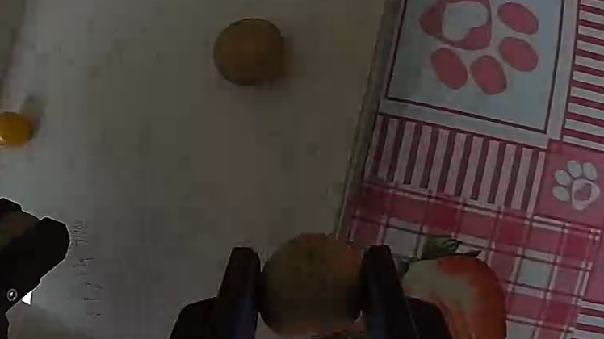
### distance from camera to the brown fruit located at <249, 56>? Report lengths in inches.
The depth is 7.0in.

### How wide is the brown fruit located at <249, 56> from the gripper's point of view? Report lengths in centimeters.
Around 2.7cm, I'd say.

